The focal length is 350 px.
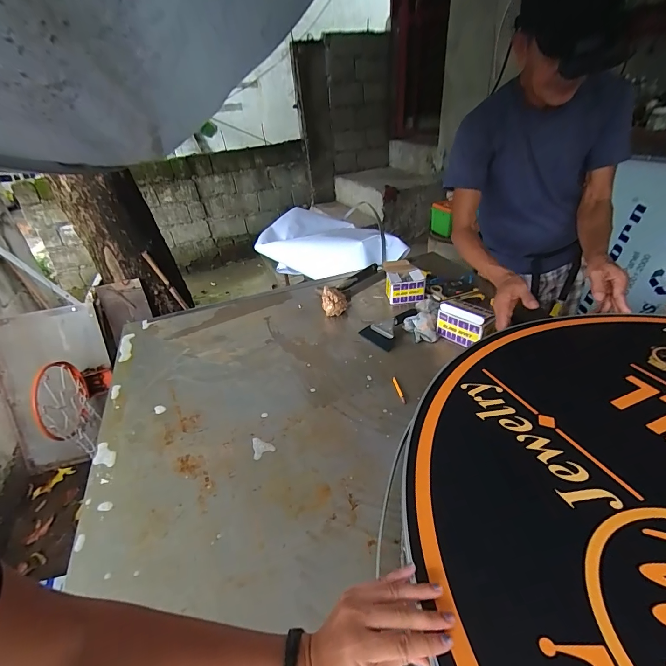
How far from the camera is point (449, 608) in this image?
0.334 metres

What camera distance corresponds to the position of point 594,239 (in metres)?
0.878

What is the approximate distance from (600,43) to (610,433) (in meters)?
0.680

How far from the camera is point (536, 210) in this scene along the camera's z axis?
1.020 meters

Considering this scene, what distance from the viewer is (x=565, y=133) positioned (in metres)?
0.907

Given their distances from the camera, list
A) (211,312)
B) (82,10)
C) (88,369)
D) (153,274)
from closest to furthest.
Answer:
1. (82,10)
2. (211,312)
3. (88,369)
4. (153,274)

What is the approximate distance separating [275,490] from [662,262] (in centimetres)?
179.3

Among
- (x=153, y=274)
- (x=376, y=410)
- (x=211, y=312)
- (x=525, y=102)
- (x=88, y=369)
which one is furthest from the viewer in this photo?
(x=153, y=274)

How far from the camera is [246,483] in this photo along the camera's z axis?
0.649 metres

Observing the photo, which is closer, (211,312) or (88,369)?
(211,312)

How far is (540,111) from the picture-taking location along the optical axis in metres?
0.890

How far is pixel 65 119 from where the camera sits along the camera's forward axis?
720 millimetres

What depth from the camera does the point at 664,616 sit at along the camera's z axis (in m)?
0.320

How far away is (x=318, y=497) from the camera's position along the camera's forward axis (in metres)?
0.614

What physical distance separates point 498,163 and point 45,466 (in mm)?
2279

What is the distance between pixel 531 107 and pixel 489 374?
0.740 meters

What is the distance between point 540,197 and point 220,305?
1.075 meters

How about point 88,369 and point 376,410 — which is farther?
point 88,369

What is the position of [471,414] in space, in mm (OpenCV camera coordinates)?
(213, 125, 538)

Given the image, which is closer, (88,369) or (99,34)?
(99,34)

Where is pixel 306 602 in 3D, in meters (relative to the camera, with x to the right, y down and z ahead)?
(-0.038, 0.377, 0.490)

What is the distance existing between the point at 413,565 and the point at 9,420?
6.810 feet

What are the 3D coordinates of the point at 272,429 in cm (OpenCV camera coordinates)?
(-13.0, 20.8, 75.2)
